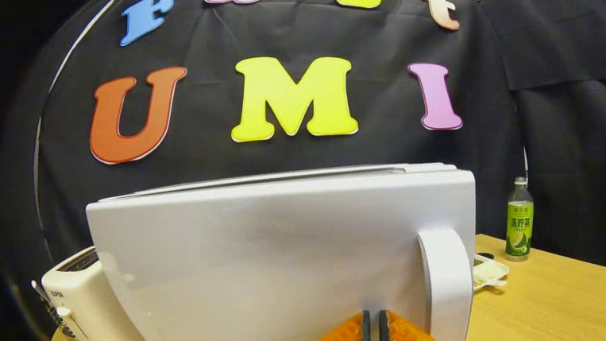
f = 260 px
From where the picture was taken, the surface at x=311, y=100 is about 69.0 centimeters away.
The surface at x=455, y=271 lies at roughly 9.5 centimeters from the camera.
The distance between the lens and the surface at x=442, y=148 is 71.6 centimeters.
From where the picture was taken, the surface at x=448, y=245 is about 10.7 centimeters away.
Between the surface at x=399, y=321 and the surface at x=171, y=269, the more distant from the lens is the surface at x=171, y=269.
